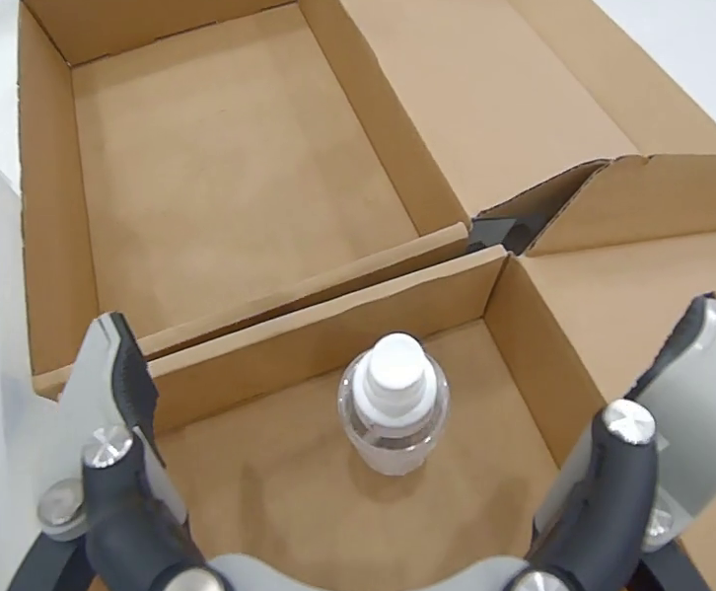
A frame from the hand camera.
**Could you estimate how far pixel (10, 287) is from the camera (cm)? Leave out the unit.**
21.9

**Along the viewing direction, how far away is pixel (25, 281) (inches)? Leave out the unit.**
9.1

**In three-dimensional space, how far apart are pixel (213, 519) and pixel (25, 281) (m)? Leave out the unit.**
0.147

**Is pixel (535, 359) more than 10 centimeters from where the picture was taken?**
yes

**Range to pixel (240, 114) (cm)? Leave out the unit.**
36.4

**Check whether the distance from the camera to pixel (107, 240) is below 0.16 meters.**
no

